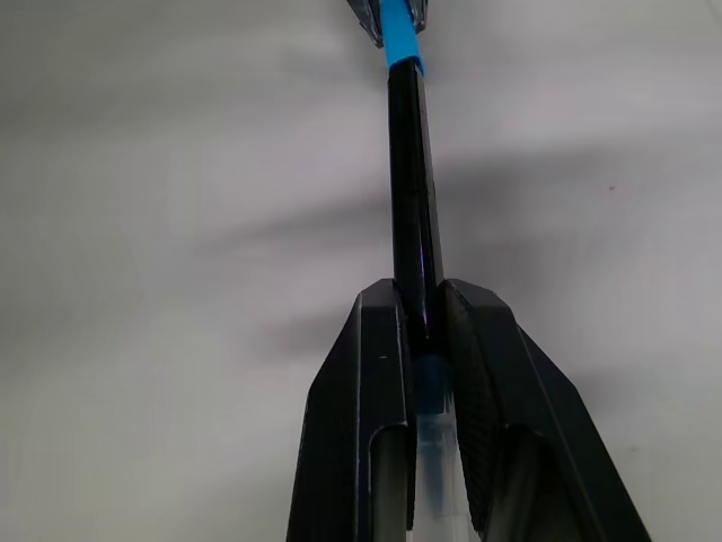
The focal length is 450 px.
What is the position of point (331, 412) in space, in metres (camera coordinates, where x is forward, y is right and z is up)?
(0.061, -0.003, -0.020)

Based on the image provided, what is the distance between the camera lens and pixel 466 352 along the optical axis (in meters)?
0.074

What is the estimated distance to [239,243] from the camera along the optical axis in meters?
0.179

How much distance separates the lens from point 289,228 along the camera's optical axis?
0.182 meters

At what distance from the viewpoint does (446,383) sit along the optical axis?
0.280 ft

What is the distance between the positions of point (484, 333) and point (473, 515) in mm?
29

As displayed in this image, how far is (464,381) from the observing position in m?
0.074

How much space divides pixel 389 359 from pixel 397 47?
8.8cm

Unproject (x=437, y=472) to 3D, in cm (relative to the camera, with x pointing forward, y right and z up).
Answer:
(8.5, 1.6, -3.9)

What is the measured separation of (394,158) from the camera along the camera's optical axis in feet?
0.346

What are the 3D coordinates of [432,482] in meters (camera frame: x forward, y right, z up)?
(0.086, 0.015, -0.041)

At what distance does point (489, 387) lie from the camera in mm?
63

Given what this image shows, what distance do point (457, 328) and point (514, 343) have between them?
0.043 ft

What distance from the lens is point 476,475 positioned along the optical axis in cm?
6.8

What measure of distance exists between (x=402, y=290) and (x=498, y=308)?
0.073ft

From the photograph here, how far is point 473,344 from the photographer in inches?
2.77

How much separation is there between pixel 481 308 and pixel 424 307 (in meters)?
0.016
